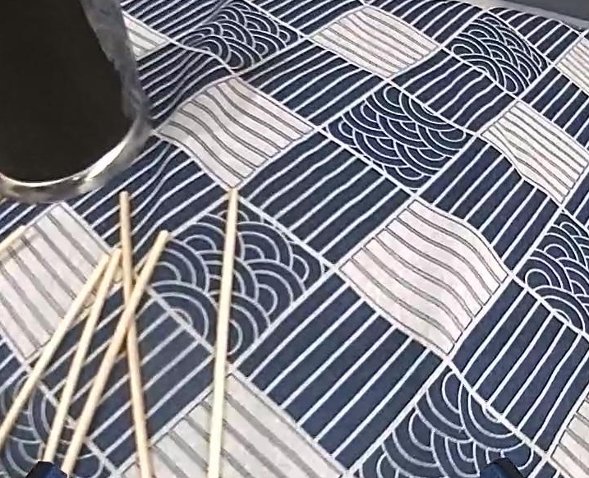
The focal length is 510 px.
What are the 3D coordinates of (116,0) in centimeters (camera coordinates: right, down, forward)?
(-9.3, -13.4, 24.3)

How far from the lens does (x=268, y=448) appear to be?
21.5cm

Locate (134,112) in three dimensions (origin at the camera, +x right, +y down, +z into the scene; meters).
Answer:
(-0.096, -0.080, 0.295)

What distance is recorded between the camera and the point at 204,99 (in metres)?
0.324

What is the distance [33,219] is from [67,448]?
0.142 metres

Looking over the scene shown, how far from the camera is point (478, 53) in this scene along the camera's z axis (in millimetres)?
381

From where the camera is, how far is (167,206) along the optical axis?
0.281 metres

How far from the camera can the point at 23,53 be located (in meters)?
0.204

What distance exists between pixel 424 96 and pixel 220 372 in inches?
9.47

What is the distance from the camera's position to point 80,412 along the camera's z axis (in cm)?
21.8

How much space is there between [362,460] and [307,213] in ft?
0.447

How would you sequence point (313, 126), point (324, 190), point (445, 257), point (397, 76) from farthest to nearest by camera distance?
1. point (397, 76)
2. point (313, 126)
3. point (324, 190)
4. point (445, 257)

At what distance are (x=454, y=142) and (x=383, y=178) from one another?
6.3cm

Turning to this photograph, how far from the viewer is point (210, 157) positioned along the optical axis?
30.2 centimetres

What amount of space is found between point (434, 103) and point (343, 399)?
0.729 ft

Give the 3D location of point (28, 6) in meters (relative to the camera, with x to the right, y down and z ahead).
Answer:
(-0.114, -0.109, 0.187)

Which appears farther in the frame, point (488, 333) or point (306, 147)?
point (306, 147)

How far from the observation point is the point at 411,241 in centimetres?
28.0

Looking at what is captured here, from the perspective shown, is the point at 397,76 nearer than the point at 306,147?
No

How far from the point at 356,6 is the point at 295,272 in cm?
26.5

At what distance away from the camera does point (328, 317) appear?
0.251m

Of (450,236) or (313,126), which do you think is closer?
(450,236)

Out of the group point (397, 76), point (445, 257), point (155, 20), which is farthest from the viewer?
point (155, 20)
